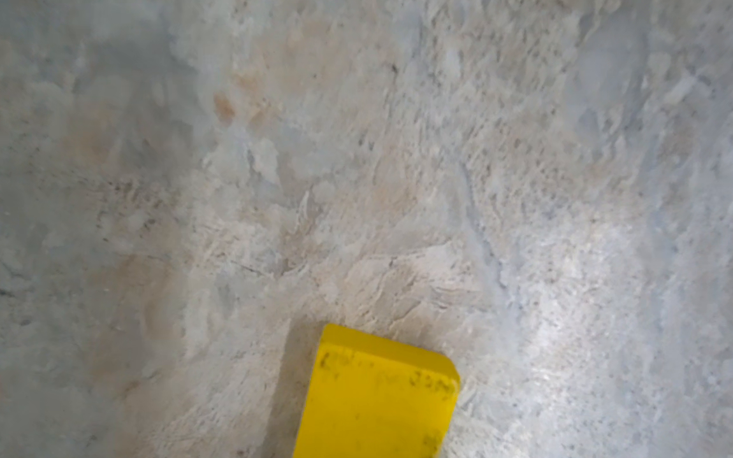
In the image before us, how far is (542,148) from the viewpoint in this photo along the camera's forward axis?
92 millimetres

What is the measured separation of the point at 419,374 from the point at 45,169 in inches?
3.43

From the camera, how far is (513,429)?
96 millimetres

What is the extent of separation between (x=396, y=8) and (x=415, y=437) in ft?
0.26

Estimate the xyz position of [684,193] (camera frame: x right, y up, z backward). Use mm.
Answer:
(67, 6, -93)

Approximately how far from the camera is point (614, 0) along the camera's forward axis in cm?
9.1

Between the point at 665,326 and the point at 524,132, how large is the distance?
0.170 feet

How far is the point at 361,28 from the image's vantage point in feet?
0.30

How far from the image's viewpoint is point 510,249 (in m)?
0.09

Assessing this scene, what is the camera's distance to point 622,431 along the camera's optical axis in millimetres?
96

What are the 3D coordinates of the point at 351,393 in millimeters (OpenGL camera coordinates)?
(-3, -31, -80)

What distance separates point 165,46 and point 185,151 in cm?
1.9

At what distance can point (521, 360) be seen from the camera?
0.10 m

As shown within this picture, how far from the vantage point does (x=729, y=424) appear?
0.10m

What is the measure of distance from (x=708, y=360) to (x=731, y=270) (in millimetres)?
19

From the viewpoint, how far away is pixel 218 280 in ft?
0.30

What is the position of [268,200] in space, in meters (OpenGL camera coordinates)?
(-0.021, 0.005, -0.092)

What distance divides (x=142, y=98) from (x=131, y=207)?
21 mm
